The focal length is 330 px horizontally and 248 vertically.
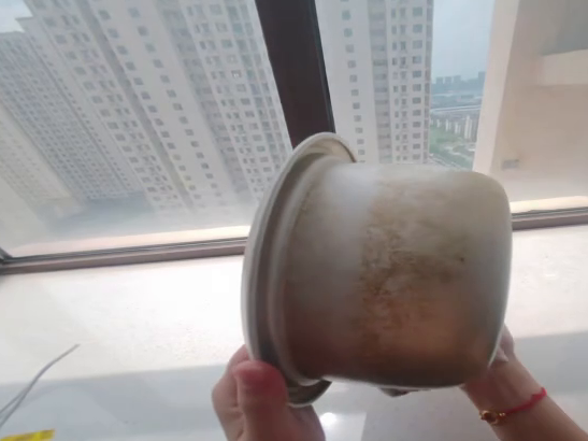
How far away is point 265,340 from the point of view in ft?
0.51

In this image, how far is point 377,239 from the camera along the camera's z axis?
0.15 m

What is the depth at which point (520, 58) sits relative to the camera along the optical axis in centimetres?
114.6

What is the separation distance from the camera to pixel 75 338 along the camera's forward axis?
0.56m

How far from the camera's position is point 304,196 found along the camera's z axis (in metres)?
0.17

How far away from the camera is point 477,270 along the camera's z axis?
5.12 inches

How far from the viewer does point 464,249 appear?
13.3 cm

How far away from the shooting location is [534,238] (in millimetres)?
573

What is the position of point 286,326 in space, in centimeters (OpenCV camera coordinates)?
(-0.4, 6.8, 15.7)

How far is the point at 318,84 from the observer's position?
557 mm
